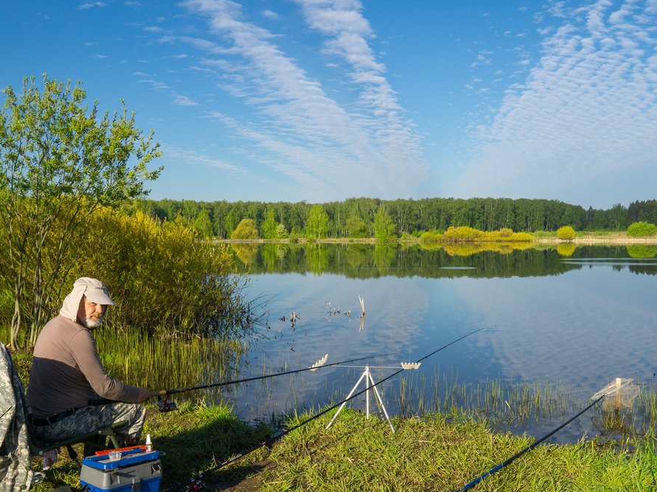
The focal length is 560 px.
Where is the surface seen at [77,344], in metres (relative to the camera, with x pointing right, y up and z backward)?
(-1.83, -0.72, -4.09)

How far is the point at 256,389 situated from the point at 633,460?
6.38 meters

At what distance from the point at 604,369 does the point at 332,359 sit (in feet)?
19.5

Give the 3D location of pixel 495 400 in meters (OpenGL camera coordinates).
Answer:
(2.85, -2.64, -9.66)

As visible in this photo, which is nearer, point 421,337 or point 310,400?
point 310,400

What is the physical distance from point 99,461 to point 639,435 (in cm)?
743

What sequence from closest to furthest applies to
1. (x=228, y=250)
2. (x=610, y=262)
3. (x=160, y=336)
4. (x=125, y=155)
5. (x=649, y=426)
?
(x=649, y=426) < (x=125, y=155) < (x=160, y=336) < (x=228, y=250) < (x=610, y=262)

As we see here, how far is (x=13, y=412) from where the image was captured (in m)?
3.51

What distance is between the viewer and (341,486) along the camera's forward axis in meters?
4.84

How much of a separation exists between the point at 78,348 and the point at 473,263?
45651 millimetres

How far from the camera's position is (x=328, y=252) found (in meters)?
71.3

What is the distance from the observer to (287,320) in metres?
18.8

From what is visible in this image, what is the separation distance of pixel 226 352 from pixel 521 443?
8414 millimetres

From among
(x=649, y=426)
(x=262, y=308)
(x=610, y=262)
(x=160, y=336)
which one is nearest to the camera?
(x=649, y=426)

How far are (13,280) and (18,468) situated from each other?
9.16 metres

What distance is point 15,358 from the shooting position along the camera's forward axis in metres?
9.55

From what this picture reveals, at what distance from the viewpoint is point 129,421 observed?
4.40 meters

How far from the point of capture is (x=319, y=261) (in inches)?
1970

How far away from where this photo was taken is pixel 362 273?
121ft

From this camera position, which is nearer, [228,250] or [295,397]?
[295,397]

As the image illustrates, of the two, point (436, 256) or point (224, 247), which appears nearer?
point (224, 247)

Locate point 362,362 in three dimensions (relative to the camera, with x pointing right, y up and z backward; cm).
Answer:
(76, -262, -1271)

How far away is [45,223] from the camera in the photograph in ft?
34.3
